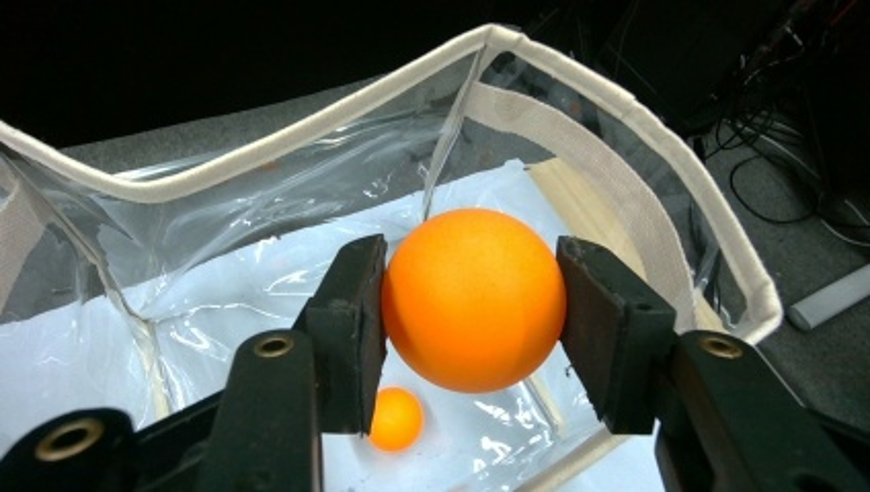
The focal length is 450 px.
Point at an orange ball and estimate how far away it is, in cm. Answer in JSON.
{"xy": [397, 423], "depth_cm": 28.2}
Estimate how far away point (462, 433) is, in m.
0.315
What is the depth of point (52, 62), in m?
0.900
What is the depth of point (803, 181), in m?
1.420
